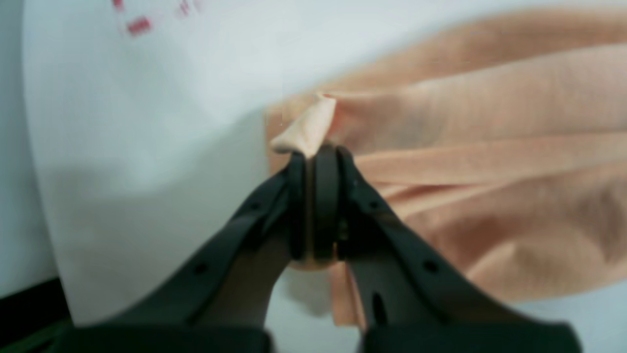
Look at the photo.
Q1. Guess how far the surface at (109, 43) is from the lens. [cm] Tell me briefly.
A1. The camera is separated from the surface at (109, 43) by 20.1cm.

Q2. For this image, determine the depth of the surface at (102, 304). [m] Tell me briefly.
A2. The z-distance from the camera to the surface at (102, 304) is 0.233m.

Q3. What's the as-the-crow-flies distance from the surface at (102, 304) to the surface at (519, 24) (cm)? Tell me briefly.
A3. A straight line from the surface at (102, 304) to the surface at (519, 24) would be 36.4cm long.

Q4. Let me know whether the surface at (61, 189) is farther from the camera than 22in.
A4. No.

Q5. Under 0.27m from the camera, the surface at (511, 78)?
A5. Yes.

